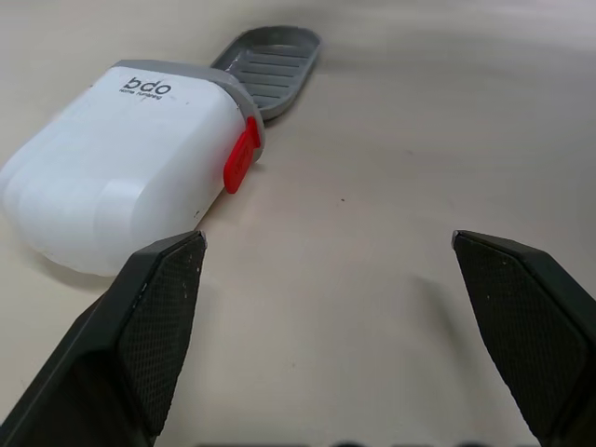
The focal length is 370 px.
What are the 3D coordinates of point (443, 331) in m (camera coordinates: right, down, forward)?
(0.043, 0.032, 0.108)

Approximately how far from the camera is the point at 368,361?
0.352 ft

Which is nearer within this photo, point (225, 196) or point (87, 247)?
point (87, 247)

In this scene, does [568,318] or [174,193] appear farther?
[174,193]

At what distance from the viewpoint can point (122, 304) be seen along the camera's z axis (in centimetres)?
6.3

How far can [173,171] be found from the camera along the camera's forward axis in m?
0.12

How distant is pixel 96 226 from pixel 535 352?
11.5 centimetres

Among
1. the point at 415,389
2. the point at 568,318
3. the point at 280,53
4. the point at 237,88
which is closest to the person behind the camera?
the point at 568,318

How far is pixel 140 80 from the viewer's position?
14.2 centimetres

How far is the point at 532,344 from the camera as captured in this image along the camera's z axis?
6.9 cm

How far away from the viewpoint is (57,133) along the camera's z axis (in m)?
0.12

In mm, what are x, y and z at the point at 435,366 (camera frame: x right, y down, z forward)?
(39, 41, 102)

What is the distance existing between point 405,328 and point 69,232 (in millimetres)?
106

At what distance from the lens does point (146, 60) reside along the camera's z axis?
151 mm

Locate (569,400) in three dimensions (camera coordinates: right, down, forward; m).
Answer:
(0.046, 0.030, 0.061)

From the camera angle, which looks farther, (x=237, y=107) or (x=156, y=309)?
(x=237, y=107)

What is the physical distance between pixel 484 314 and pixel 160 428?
2.97 inches

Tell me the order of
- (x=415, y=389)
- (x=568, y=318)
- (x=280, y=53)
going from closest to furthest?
(x=568, y=318) → (x=415, y=389) → (x=280, y=53)

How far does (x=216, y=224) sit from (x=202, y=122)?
0.04m

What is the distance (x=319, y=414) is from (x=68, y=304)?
0.308ft

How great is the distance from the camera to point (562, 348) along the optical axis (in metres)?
0.06

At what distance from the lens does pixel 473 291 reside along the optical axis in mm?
93

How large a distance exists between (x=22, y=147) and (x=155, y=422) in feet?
0.35
